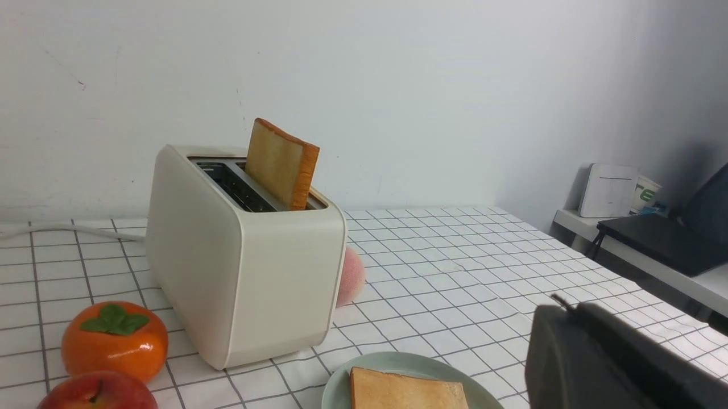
<question>how far is the point at (347, 145) from the point at (460, 338) in real life
Report lengths in millimetres.</question>
<answer>405 millimeters</answer>
<question>In terms of distance from the camera, does the point at (594, 308) exceed the point at (384, 101)? Return a boolean.</question>
<answer>False</answer>
<question>How much farther into the scene does the point at (524, 111) lie than the point at (347, 145)? Report lengths in millimetres.</question>
<answer>201 millimeters</answer>
<question>Taking 2000 millimeters as the threshold, is the point at (429, 209) beyond it from the camera? Return a boolean.</question>
<answer>False</answer>
<question>What is the distance between the camera and the point at (695, 106)? Report lengths in millimetres.</question>
<answer>1465 millimeters</answer>
<question>So how far away from us is the point at (460, 338) in this picture? Report lengths in millimetres.</question>
<answer>636 millimeters</answer>
